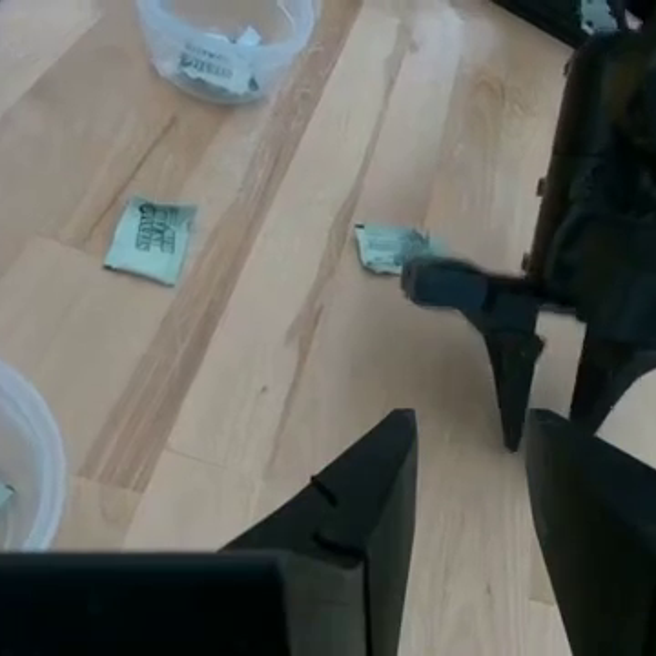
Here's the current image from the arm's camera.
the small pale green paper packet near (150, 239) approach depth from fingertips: 0.200 m
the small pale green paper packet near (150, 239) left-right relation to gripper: Left
